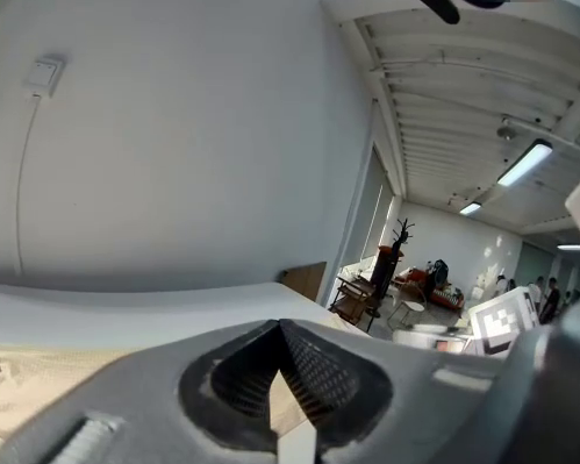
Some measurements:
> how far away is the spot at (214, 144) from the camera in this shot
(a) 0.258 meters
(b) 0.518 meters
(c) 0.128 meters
(b) 0.518 meters
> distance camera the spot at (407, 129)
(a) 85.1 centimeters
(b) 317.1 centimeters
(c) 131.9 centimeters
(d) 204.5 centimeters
(d) 204.5 centimeters
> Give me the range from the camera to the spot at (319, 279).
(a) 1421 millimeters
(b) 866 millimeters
(a) 1421 millimeters
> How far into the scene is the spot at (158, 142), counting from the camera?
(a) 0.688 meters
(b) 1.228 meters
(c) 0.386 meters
(c) 0.386 meters
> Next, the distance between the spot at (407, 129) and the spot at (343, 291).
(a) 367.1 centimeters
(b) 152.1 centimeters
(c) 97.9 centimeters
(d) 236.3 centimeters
(d) 236.3 centimeters
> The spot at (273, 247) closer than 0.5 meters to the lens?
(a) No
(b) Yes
(a) No
